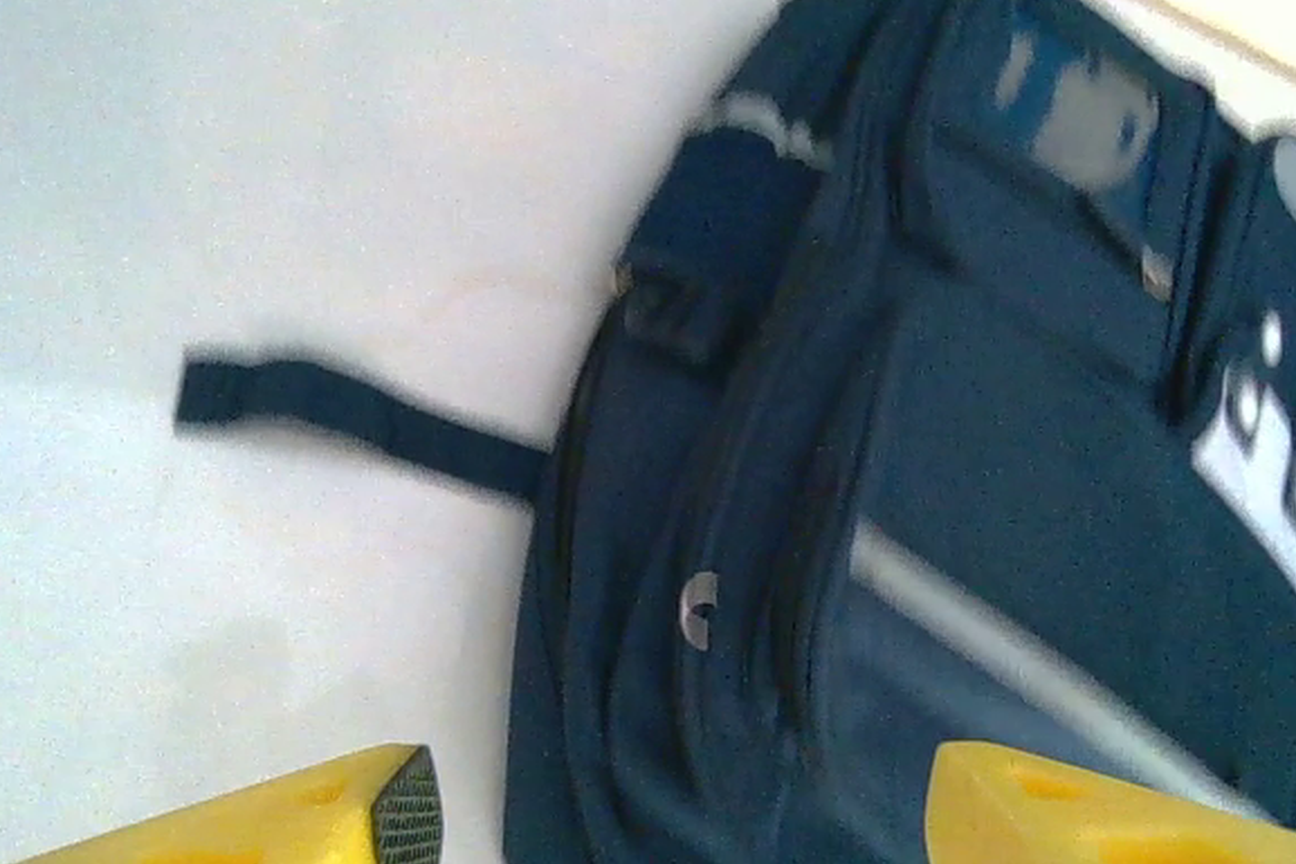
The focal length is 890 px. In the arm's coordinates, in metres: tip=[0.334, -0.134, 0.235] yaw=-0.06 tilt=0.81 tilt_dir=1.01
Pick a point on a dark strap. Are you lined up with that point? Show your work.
Dark strap: pixel (221, 393)
Where the gripper would land, going straight down: (378, 716)
Offset right in the image ≈ -0.056 m
Offset up in the image ≈ 0.101 m
Image right, in the arm's axes = (cos(yaw), sin(yaw)) = (cos(-0.06), sin(-0.06)) = (0.998, -0.060)
Image up, in the arm's axes = (-sin(yaw), cos(yaw)) = (0.060, 0.998)
Move = offset right × image right + offset up × image up = -0.056 × (0.998, -0.060) + 0.101 × (0.060, 0.998) = (-0.050, 0.104) m
Target = tip + move = (0.334, -0.134) + (-0.050, 0.104) = (0.284, -0.030) m
Length of the move = √((-0.050)² + 0.104²) = 0.115 m
Lined up (within 0.02 m)? 0.115 ≥ 0.02, so no
